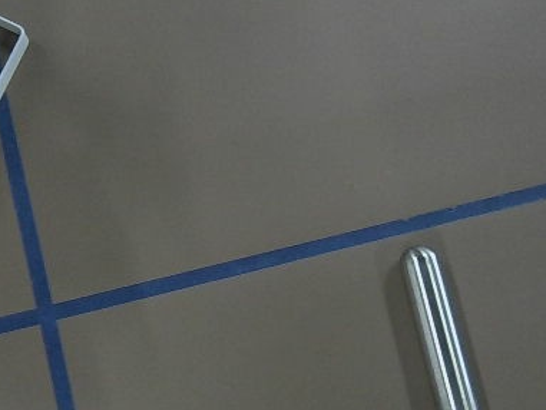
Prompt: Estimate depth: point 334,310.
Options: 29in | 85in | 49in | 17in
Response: 17in

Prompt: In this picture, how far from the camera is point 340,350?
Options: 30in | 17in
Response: 17in

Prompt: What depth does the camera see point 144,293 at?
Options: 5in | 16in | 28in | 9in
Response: 16in

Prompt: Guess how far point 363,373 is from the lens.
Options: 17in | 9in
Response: 17in

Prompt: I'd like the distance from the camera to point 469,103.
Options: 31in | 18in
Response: 18in

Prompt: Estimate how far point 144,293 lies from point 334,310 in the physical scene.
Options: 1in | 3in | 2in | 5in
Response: 5in

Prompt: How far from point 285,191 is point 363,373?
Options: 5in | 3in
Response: 5in

